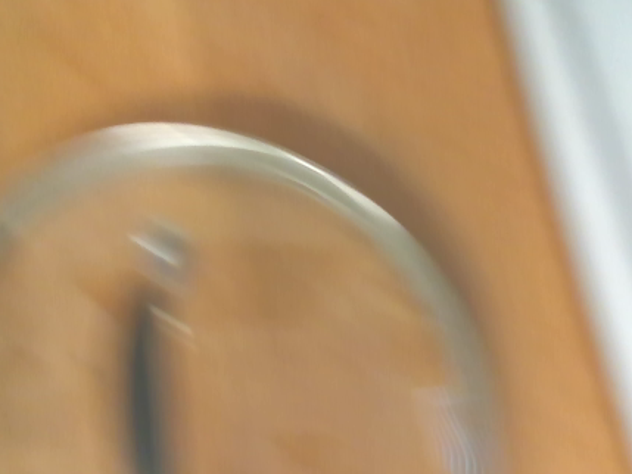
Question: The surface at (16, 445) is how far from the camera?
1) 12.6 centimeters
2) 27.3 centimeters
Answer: 2

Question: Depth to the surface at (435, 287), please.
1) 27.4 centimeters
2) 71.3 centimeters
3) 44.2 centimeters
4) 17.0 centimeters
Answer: 1

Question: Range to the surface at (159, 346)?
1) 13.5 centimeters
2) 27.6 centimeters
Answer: 2

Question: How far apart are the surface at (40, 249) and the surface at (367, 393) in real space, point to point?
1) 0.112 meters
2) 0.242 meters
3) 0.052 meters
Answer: 1

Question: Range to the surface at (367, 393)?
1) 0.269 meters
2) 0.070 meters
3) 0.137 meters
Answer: 1

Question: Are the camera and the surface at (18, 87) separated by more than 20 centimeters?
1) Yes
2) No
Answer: 1

